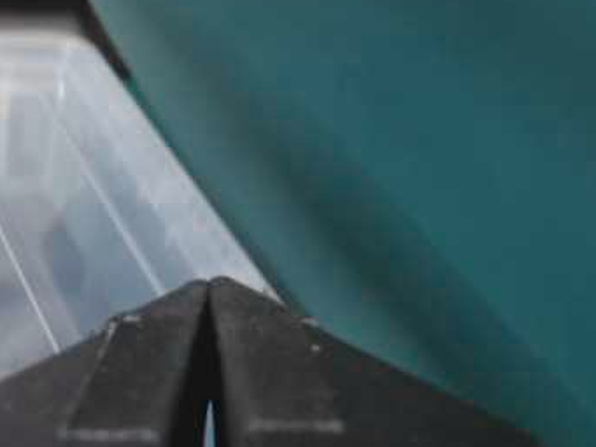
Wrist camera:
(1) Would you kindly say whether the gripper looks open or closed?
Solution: The gripper appears closed or nearly so, as the dark parts at the bottom edge meet with only a narrow gap between them.
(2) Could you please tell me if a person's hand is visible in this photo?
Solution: No, none is visible.
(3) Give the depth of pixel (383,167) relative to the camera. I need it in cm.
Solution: approximately 62.0 cm
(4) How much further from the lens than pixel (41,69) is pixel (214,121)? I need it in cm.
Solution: approximately 28.6 cm
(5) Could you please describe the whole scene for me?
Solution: A blurry, translucent, pale plastic object with a rounded corner and long straight ridges fills the left side of the view. Dark gripper parts reach in from the bottom edge in front of it. A plain teal-green surface fills the right side, with a darker diagonal band across it.
